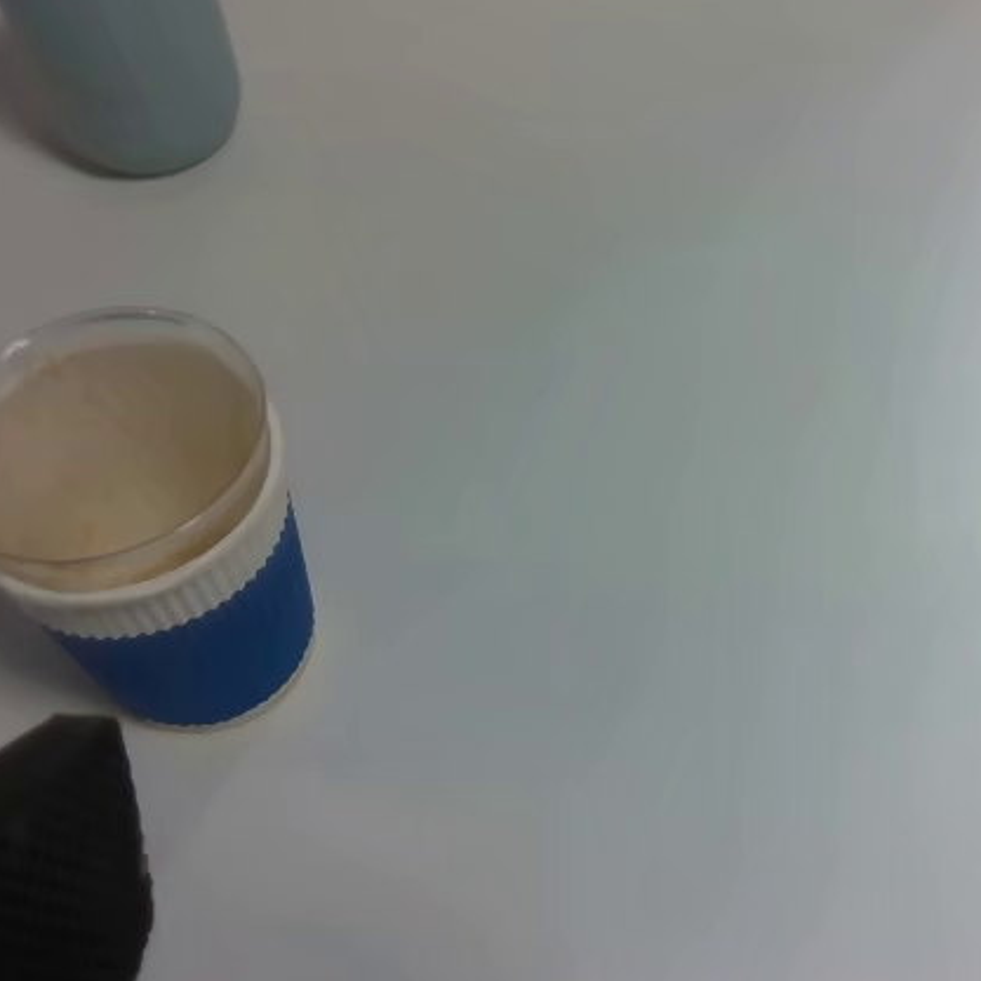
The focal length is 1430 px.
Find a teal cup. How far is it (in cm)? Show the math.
Pixel: (107, 31)
Endpoints: (26, 55), (216, 1)
Span in pixels = sqrt((216 - 26)**2 + (55 - 1)**2) = 198 px
Physical span ~ 6.2 cm
Depth = focal length * physical span / span in pixels = 1430 * 6.2 / 198 = 44.8 cm
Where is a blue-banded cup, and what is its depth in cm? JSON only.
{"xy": [142, 530], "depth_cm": 31.6}
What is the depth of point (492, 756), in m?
0.373
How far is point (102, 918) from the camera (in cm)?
11.1
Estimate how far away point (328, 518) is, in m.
0.418
